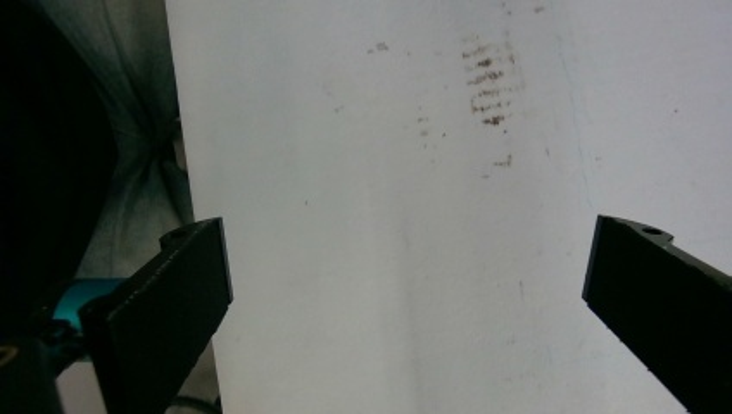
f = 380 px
Seen from the camera, the spot at (418, 169) lies at a depth of 11.3 inches.
The spot at (636, 161) is at a depth of 11.2 inches.
The spot at (605, 356) and the spot at (71, 30) sit about 22.2 inches from each other.
The vector from the spot at (593, 299) to the spot at (138, 50) has a length of 18.7 inches.
